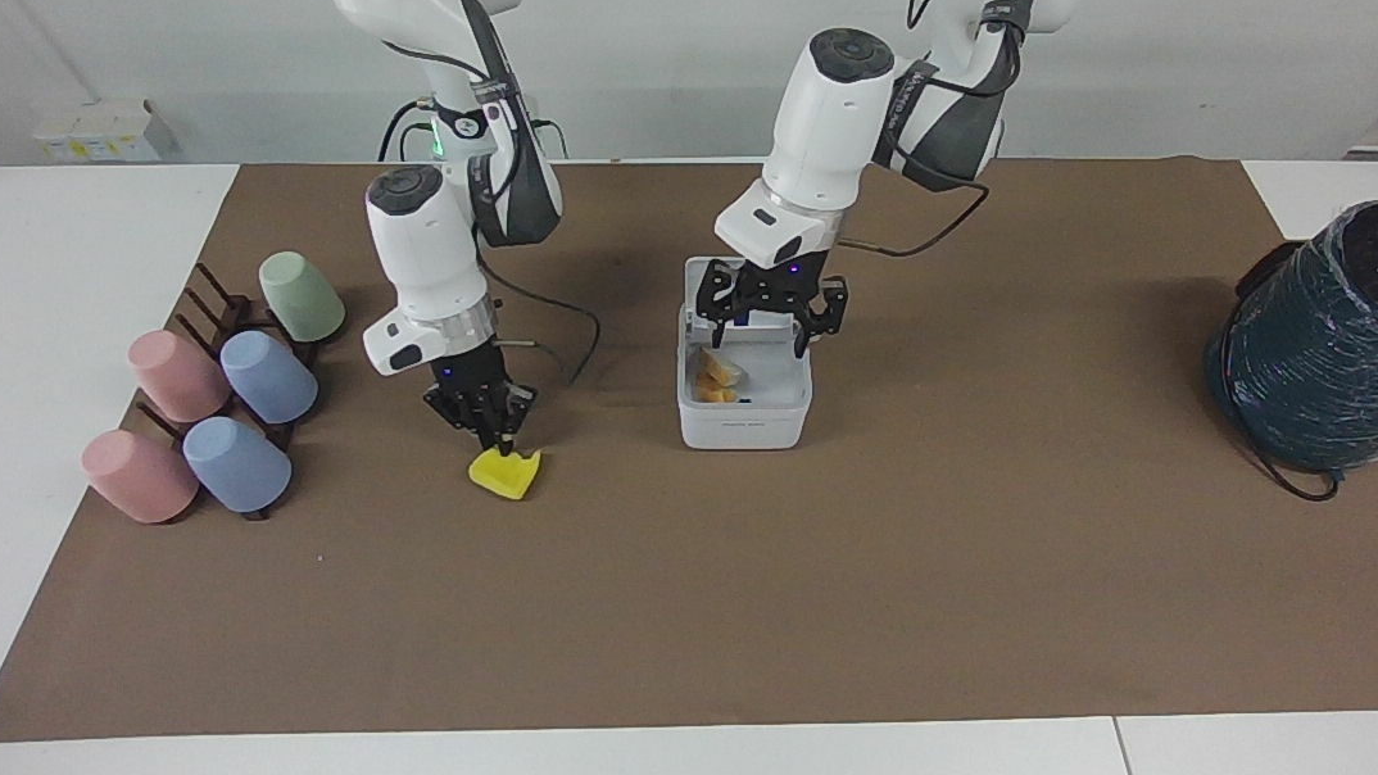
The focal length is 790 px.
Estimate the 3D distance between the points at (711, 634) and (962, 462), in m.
0.362
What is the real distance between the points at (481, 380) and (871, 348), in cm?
50.2
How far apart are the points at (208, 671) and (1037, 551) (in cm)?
88.7
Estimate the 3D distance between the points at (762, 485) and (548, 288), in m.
0.415
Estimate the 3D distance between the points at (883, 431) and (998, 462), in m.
0.141
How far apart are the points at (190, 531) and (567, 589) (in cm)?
43.1
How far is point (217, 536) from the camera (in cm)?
88.0
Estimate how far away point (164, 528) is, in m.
0.882
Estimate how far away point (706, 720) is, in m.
0.785
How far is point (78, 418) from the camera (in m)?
0.960
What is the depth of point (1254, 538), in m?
0.906
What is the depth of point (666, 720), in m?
0.783
